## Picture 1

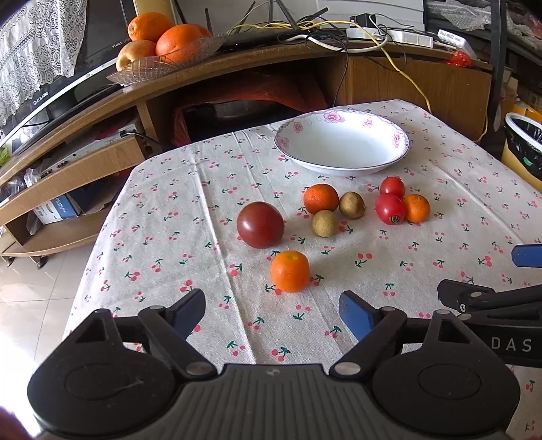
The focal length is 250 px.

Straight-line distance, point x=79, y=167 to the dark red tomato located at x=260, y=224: 43.7 cm.
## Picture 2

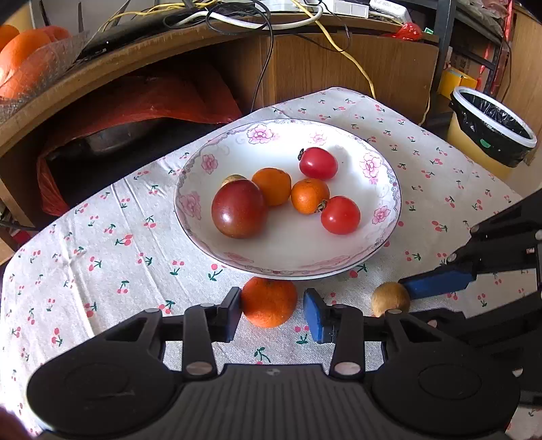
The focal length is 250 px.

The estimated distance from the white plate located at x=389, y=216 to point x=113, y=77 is 30.4 cm.
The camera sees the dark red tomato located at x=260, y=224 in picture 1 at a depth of 20.7 cm.
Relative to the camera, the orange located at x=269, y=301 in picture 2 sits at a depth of 13.7 cm.
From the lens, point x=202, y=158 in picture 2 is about 21.7 cm away.
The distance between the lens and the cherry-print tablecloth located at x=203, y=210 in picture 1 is 27.9 cm.
